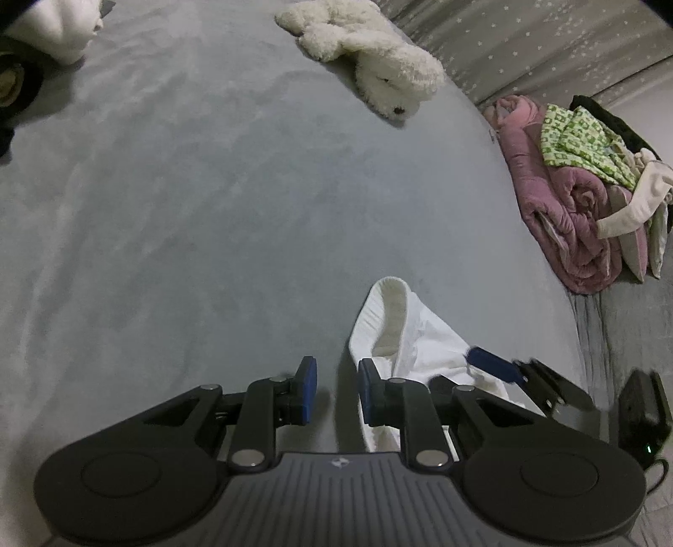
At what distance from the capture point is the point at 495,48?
1.505m

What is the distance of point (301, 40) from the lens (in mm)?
326

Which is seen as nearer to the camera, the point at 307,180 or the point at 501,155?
the point at 307,180

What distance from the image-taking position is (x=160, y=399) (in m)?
0.125

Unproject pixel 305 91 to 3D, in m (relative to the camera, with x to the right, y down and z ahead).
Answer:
(-0.037, -0.221, 0.294)

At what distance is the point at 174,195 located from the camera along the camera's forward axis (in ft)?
0.537

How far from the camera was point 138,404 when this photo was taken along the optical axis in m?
0.117

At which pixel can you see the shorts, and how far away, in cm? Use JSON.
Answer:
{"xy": [404, 333], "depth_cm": 22.3}

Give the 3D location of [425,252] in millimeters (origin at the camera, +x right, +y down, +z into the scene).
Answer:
(93, -42, 329)

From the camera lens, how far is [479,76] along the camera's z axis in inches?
67.88

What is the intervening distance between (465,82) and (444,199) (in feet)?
6.943

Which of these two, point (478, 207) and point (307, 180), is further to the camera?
point (478, 207)

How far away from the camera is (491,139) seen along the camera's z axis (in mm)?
1026

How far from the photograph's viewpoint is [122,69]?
0.153m

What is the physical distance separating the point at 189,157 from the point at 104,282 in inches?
4.03

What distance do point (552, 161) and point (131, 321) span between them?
1.073 meters

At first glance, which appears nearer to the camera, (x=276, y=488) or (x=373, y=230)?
(x=276, y=488)

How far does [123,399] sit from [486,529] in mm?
146
